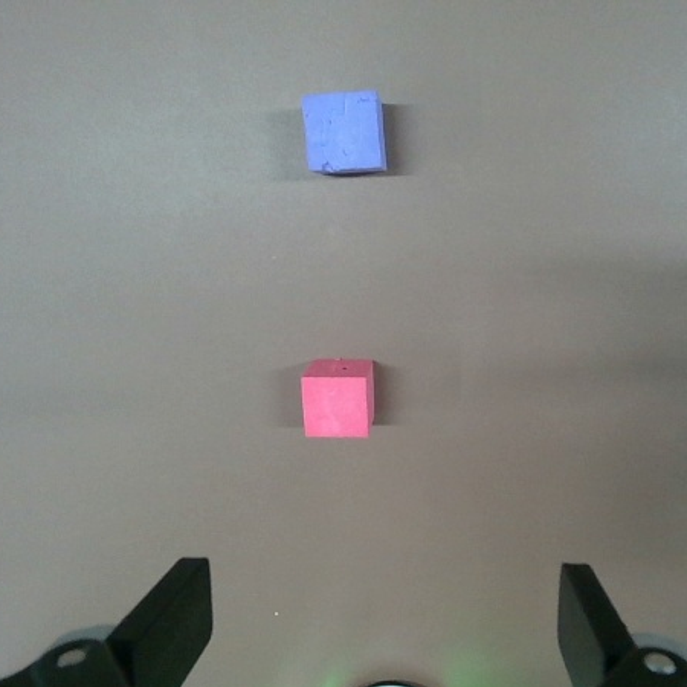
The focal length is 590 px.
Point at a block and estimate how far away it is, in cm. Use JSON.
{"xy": [342, 121], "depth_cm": 47.7}
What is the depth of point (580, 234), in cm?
55.6
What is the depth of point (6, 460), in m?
0.630
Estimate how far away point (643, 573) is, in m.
0.655
